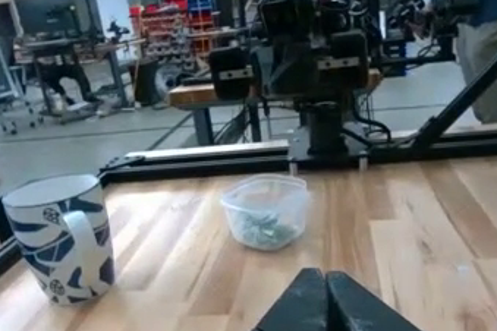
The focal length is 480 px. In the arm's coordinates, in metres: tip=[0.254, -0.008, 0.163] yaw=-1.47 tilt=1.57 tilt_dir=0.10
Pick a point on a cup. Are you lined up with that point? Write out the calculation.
Cup: at (54, 210)
Where the gripper would land if lowered vertically: below the image
Error right in the image ≈ -0.214 m
Error up in the image ≈ 0.281 m
Image right, in the arm's axes = (cos(yaw), sin(yaw)) = (cos(-1.47), sin(-1.47)) = (0.101, -0.995)
Image up, in the arm's axes = (-sin(yaw), cos(yaw)) = (0.995, 0.101)
Move = error right × image right + error up × image up = -0.214 × (0.101, -0.995) + 0.281 × (0.995, 0.101) = (0.258, 0.241) m
New position = tip + move = (0.254, -0.008) + (0.258, 0.241) = (0.512, 0.233) m
Length of the move = √(0.258² + 0.241²) = 0.353 m
Lined up (within 0.02 m)? 0.353 ≥ 0.02, so no
